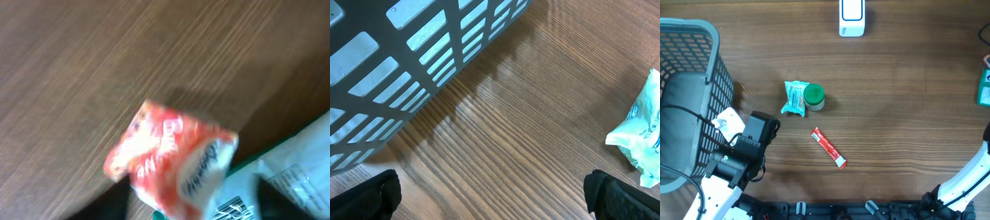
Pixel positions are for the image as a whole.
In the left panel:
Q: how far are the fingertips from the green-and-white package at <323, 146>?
Around 3.1 inches.
